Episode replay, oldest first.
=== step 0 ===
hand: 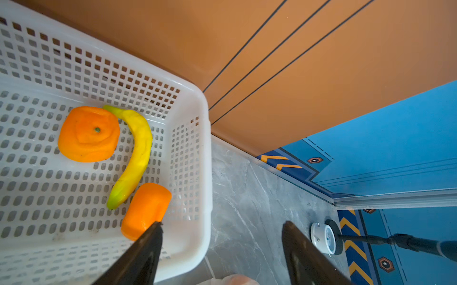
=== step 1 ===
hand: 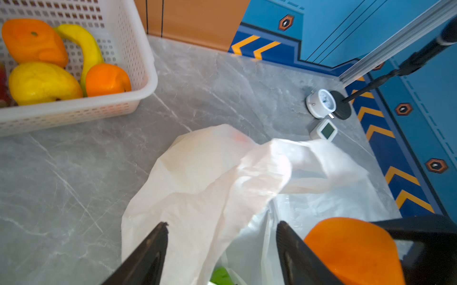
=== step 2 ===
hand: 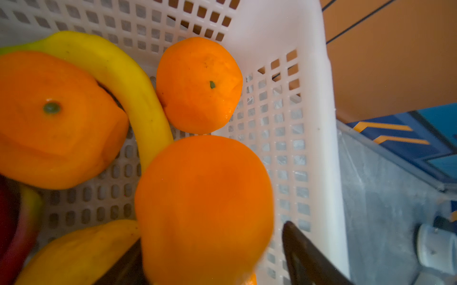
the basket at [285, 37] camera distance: 4.6 inches
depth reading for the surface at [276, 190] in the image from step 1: 5.0 inches
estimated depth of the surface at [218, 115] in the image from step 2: 5.0 inches
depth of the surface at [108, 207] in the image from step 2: 5.2 inches
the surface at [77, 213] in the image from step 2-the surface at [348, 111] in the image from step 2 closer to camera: The surface at [77, 213] in the image from step 2
